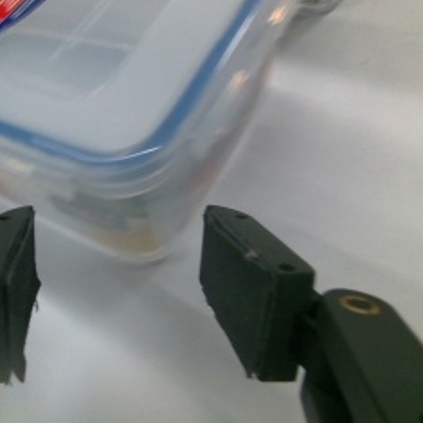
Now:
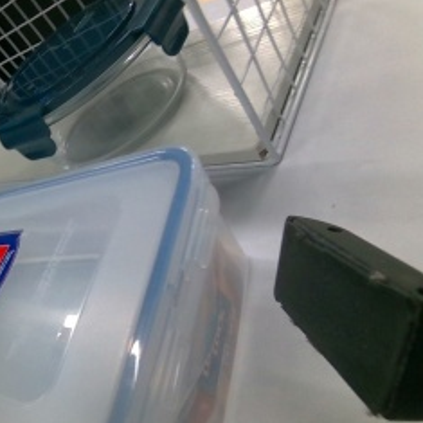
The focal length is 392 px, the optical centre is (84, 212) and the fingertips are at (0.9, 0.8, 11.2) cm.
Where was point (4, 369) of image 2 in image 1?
[46, 68]
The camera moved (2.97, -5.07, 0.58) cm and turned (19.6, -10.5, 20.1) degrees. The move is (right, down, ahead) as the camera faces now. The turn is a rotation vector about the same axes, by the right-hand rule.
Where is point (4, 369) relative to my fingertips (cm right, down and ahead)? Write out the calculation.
Match in image 1: (46, 68)
Lens distortion: small
Without the rotation = (46, 68) rotated by (-19.6, 10.5, -20.1) degrees = (96, 214)
Shift in y = 214 − 369 = -155 px
Pixels from centre = 214 − 212 = 2 px
Depth = (focal length × move down − pixels from centre × move ahead) ÷ shift = (392 × (-5.07) − 2 × 0.58) ÷ (-155) = (-1987.44 − 1.16) ÷ (-155) = -1988.6 ÷ (-155) = 12.8 cm
Right of the camera = (x − centre x) × depth ÷ focal length = (4 − 84) × 12.8 ÷ 392 = -2.6 cm
Down from the camera = (y − centre y) × depth ÷ focal length = (369 − 212) × 12.8 ÷ 392 = 5.1 cm
Offset = (right, down, depth) − fingertips = (-2.6, 5.1, 12.8) − (0.9, 0.8, 11.2) = (-3.5, 4.3, 1.6) cm
If I closed now, would that point be between the fingertips? no
